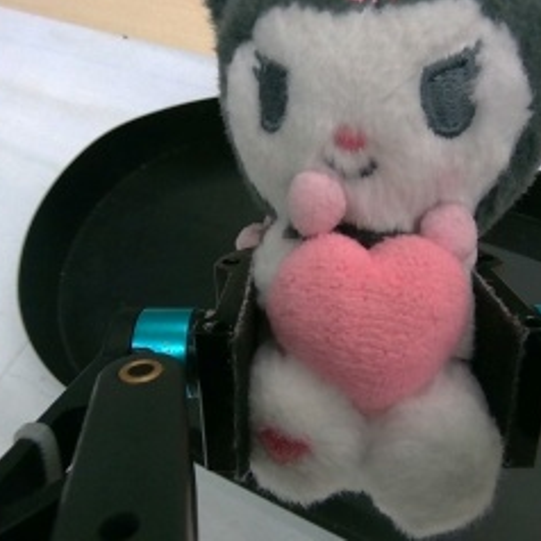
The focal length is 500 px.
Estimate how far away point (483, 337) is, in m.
0.084
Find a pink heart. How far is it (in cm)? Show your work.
Location: (367, 308)
Edges: (301, 247), (444, 363)
Size in the image = √((444 - 301)² + (363 - 247)²) = 184 px
Real size ≈ 2.9 cm
Distance = focal length × real size / size in the image = 500 × 2.9 / 184 = 7.9 cm
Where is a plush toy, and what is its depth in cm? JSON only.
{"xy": [392, 89], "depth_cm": 7.0}
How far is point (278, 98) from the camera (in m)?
0.075
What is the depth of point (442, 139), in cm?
7.3
